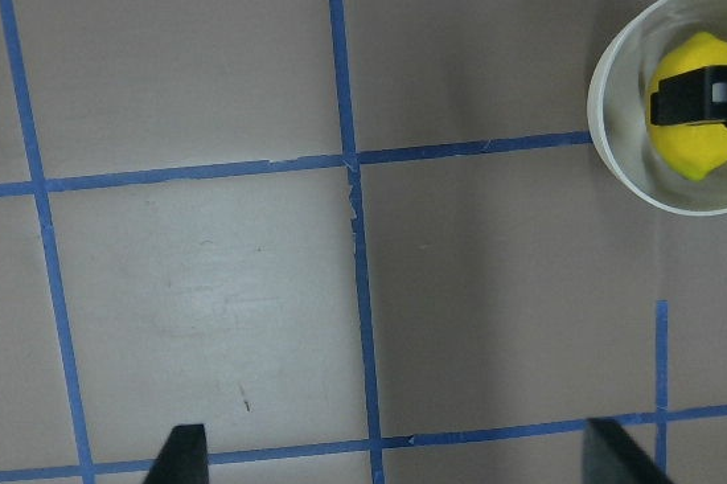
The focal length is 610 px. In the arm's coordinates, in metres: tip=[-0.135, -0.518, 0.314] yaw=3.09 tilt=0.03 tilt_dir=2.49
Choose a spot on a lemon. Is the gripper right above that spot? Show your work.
Lemon: at (693, 151)
Where the gripper would land: (350, 233)
Gap right in the picture ≈ 0.234 m
Gap up in the picture ≈ 0.060 m
Picture right, in the arm's axes = (cos(yaw), sin(yaw)) = (cos(3.09), sin(3.09)) = (-0.999, 0.052)
Picture up, in the arm's axes = (-sin(yaw), cos(yaw)) = (-0.052, -0.999)
Move = gap right × picture right + gap up × picture up = 0.234 × (-0.999, 0.052) + 0.060 × (-0.052, -0.999) = (-0.237, -0.048) m
New position = tip + move = (-0.135, -0.518) + (-0.237, -0.048) = (-0.372, -0.566) m
Length of the move = √((-0.237)² + (-0.048)²) = 0.242 m
Lined up (within 0.02 m)? 0.242 ≥ 0.02, so no
